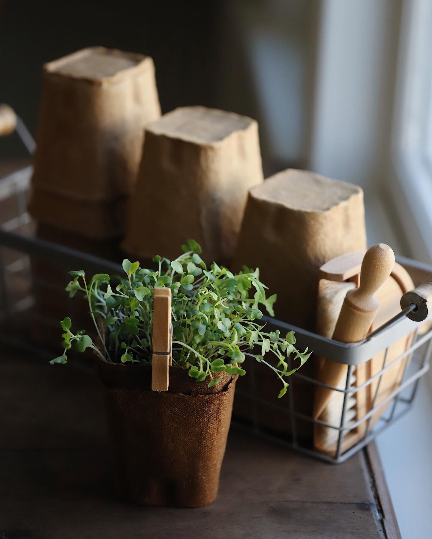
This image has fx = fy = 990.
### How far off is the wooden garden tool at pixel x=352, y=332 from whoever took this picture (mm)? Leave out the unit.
700

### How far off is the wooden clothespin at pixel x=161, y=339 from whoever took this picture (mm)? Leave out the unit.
633

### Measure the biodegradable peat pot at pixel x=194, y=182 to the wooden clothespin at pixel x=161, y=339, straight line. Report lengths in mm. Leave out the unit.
195

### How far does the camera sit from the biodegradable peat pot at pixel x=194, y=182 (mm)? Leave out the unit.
790

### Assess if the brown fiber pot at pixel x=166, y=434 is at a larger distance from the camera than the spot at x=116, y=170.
no

